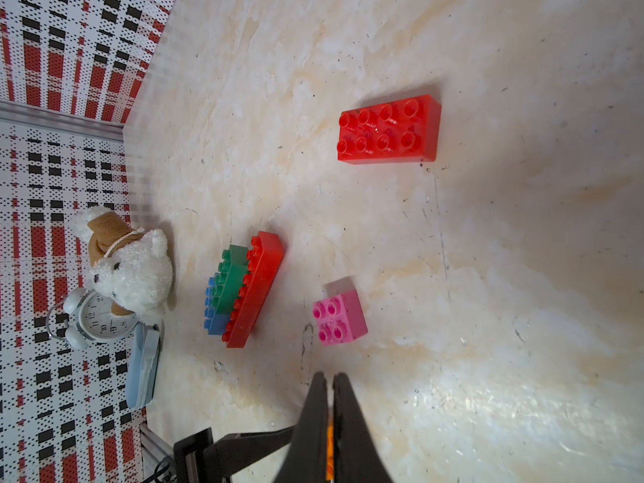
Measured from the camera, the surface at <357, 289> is 0.214 m away.
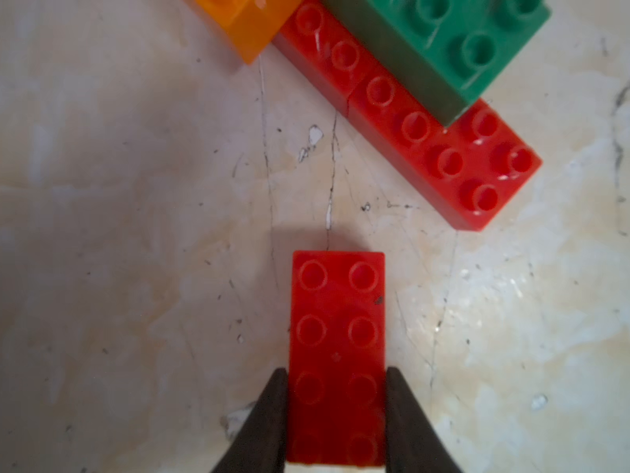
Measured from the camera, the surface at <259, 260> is 0.117 m away.
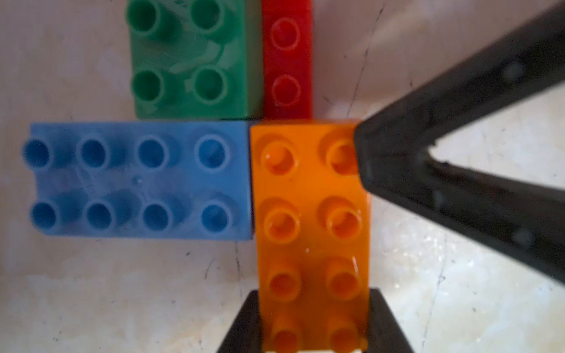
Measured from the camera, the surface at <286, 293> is 0.080 m away.
